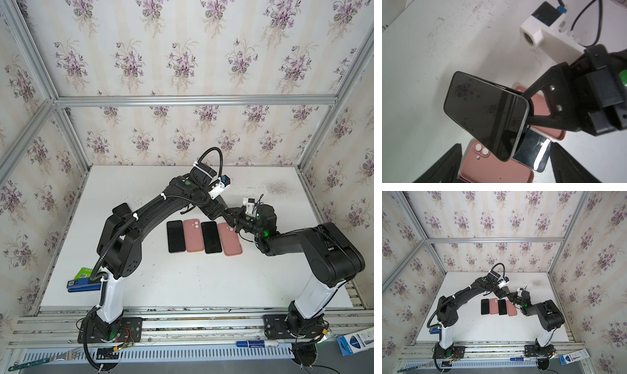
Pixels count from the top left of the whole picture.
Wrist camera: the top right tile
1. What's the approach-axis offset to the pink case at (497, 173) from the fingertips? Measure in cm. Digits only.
6.3
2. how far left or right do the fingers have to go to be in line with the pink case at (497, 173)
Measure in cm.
left: 2.2
